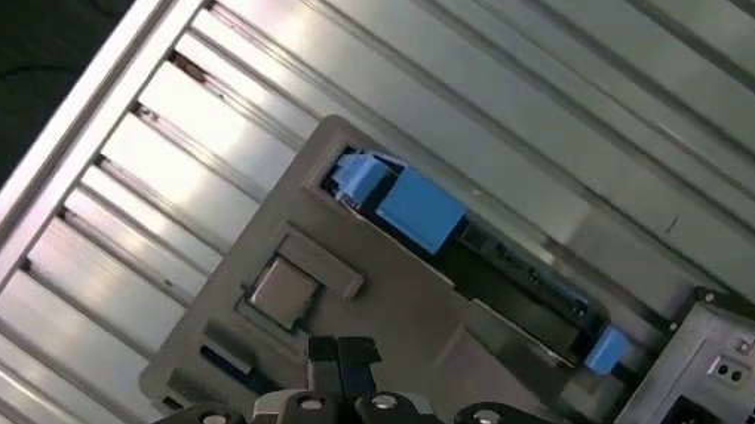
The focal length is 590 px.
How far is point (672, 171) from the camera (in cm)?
37.1
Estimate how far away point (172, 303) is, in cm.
36.7
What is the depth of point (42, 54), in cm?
120.4
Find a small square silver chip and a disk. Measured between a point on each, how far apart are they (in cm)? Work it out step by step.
Small square silver chip: pixel (284, 286), depth ~ 35.0 cm
Disk: pixel (420, 208), depth ~ 20.9 cm
Difference across the image ~ 8.2 cm
Depth difference = 35.0 - 20.9 = 14.1 cm
Straight-line distance = sqrt(difference across the image**2 + depth difference**2) = sqrt(8.2**2 + 14.1**2) = 16.3 cm
